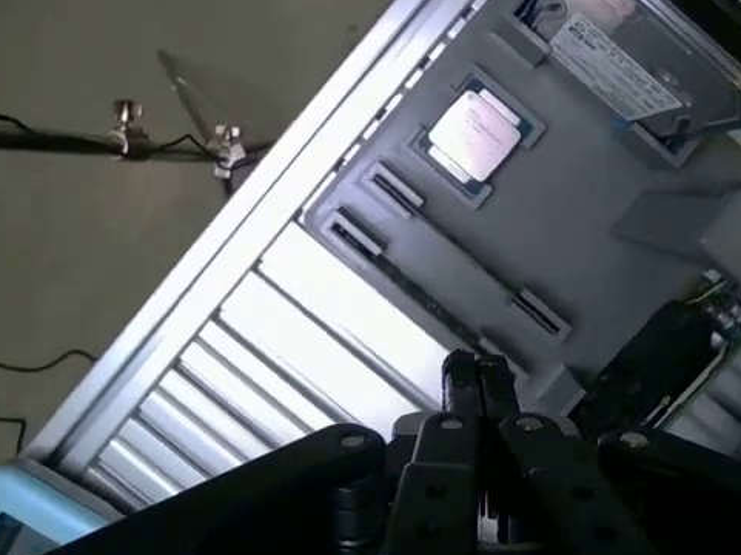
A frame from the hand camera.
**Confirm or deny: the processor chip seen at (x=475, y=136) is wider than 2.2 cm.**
yes

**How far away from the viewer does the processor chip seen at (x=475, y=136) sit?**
That's 34.5 cm.

